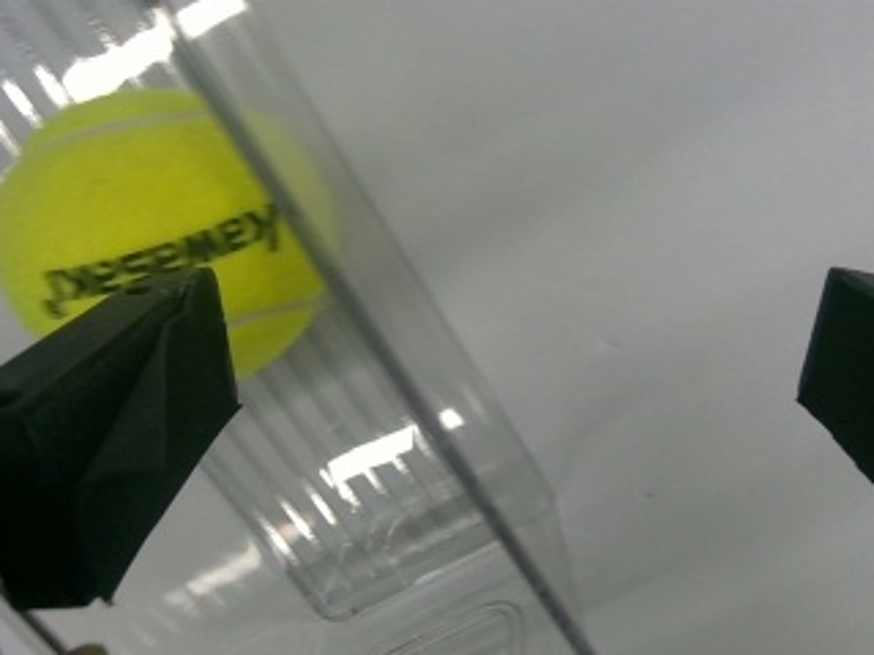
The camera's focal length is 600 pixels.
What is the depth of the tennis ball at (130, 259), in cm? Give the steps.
Actual span ≈ 4.9 cm
Endpoints: (31, 329), (253, 174)
Span in the image = √((253 - 31)² + (329 - 174)²) = 271 px
Depth = focal length · actual span / span in the image = 600 · 4.9 / 271 = 10.8 cm
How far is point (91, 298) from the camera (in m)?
0.106
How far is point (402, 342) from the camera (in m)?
0.181
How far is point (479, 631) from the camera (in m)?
0.211
